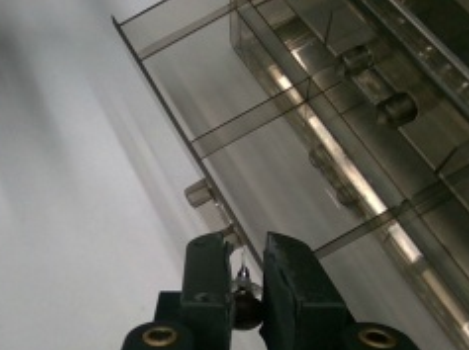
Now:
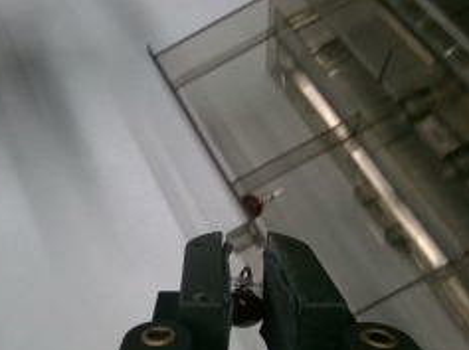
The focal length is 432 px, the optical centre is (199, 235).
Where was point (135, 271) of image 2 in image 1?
[102, 235]
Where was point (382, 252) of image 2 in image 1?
[336, 211]
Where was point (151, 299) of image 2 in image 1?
[117, 260]
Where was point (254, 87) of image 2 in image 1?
[216, 59]
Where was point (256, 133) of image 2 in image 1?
[217, 102]
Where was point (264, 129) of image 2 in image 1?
[225, 99]
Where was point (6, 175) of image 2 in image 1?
out of view
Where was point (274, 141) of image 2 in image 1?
[234, 109]
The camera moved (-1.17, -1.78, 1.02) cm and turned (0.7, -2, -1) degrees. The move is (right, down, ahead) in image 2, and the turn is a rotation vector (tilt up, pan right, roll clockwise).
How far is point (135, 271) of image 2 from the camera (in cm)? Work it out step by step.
Same point in image 1: (102, 235)
Lens distortion: small
Without the rotation = (102, 235) rotated by (-0.7, 2, 1) degrees = (118, 239)
Shift in y = 239 - 271 = -32 px
Pixels from centre = 239 - 235 = 4 px
Depth = (focal length * move down - pixels from centre * move ahead) / shift = (432 * (-1.78) - 4 * 1.02) / (-32) = (-768.96 - 4.08) / (-32) = -773.04 / (-32) = 24.2 cm
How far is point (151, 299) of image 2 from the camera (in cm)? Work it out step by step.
Same point in image 1: (117, 260)
Lens distortion: small
Without the rotation = (117, 260) rotated by (-0.7, 2, 1) degrees = (132, 264)
Shift in y = 264 - 299 = -35 px
Pixels from centre = 264 - 235 = 29 px
Depth = (focal length * move down - pixels from centre * move ahead) / shift = (432 * (-1.78) - 29 * 1.02) / (-35) = (-768.96 - 29.58) / (-35) = -798.54 / (-35) = 22.8 cm
